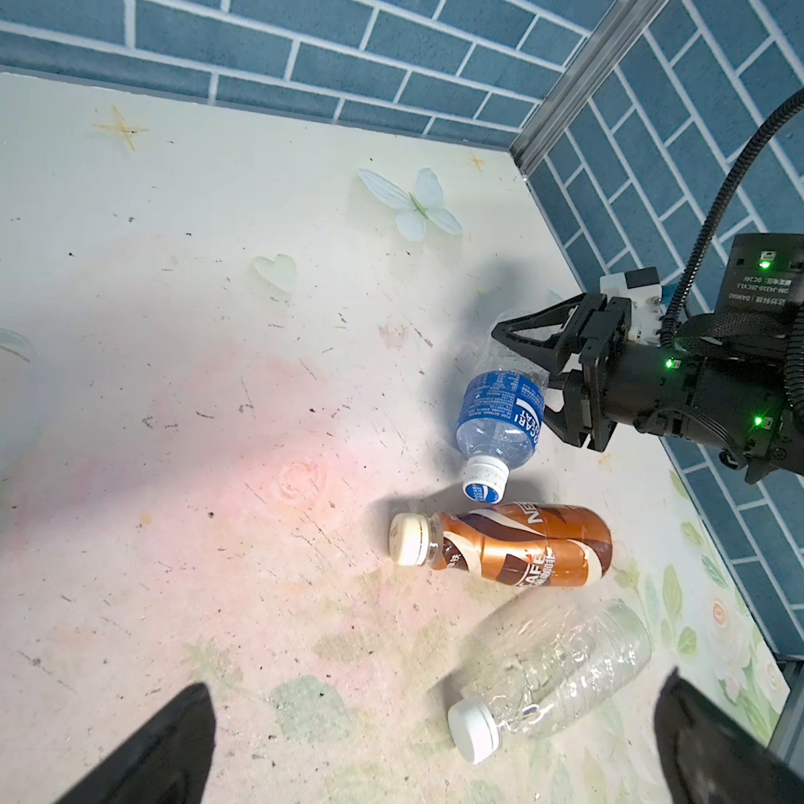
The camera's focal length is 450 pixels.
> so is the brown-and-cream-labelled plastic coffee bottle at (514,543) more than 52 centimeters from the fingertips in a straight line or what? (yes/no)
no
> To line up with the blue-labelled bottle at (500,417), should the gripper slide right or left?
right
> I need the image direction: is the blue-labelled bottle at (500,417) up or down from the brown-and-cream-labelled plastic coffee bottle at (514,543) in this shot?
up
